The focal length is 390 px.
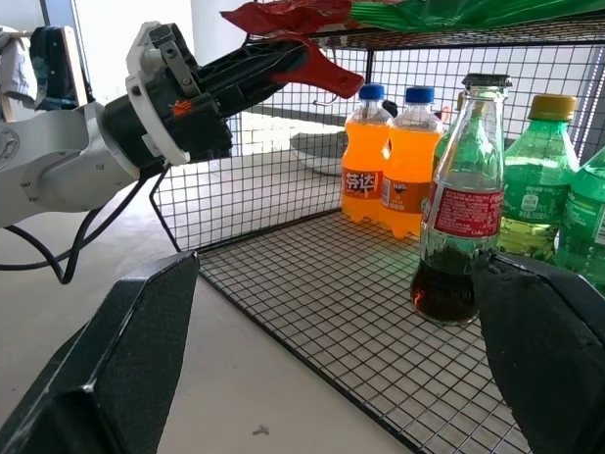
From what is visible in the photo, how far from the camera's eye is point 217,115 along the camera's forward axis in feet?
0.788

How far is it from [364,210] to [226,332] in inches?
9.25

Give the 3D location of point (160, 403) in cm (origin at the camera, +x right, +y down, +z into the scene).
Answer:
(-2.7, 3.4, 7.3)

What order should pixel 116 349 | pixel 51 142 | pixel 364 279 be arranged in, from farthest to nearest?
1. pixel 364 279
2. pixel 51 142
3. pixel 116 349

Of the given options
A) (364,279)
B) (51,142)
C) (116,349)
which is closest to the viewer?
(116,349)

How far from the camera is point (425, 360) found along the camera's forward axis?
266 mm

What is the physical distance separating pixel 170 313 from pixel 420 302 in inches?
9.91

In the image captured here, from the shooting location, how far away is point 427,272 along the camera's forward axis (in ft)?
0.967

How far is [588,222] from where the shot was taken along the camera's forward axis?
0.282 meters

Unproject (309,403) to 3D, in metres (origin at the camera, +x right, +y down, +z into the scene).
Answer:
(0.004, 0.105, 0.229)

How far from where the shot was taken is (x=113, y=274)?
359 mm

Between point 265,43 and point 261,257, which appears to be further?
point 261,257

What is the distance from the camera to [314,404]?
0.750 ft

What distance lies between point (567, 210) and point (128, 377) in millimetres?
333

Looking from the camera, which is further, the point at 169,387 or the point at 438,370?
the point at 438,370

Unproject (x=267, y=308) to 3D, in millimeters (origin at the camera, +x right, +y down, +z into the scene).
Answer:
(-29, 66, 316)

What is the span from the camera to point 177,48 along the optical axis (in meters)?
0.235

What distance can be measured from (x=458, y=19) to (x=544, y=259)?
8.87 inches

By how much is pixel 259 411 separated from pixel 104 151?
0.182 meters

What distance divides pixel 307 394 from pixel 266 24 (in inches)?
10.54

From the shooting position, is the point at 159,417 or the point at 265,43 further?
the point at 265,43

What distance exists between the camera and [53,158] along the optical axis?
23.1 centimetres

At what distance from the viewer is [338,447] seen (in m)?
0.203
